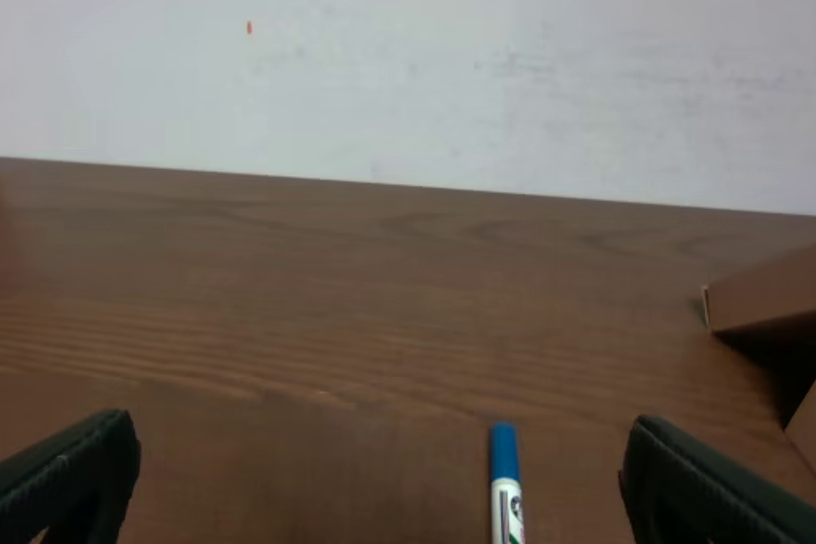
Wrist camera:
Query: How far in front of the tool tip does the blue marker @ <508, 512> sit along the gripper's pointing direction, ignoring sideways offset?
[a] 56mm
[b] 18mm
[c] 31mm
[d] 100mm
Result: d
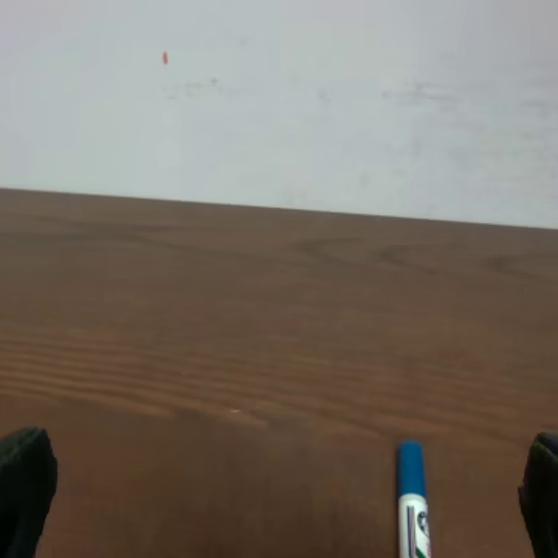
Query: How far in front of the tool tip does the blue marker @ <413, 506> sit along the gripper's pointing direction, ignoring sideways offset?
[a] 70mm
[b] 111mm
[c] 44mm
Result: b
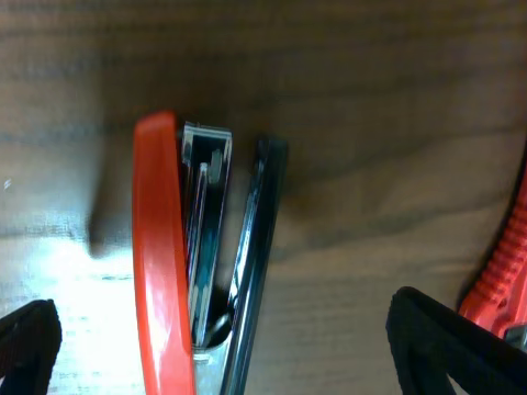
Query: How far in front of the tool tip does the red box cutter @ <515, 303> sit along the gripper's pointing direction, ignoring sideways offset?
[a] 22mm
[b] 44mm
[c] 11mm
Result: a
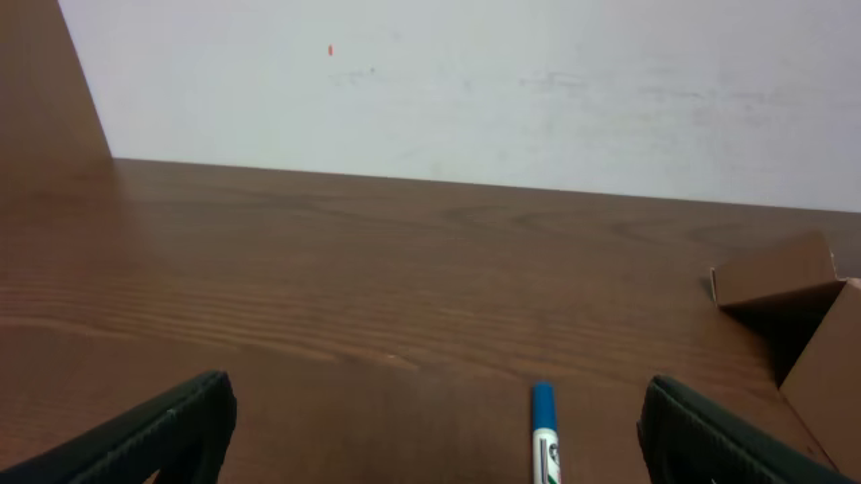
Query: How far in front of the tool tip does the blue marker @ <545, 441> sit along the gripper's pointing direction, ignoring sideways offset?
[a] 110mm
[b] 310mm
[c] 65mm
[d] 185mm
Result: a
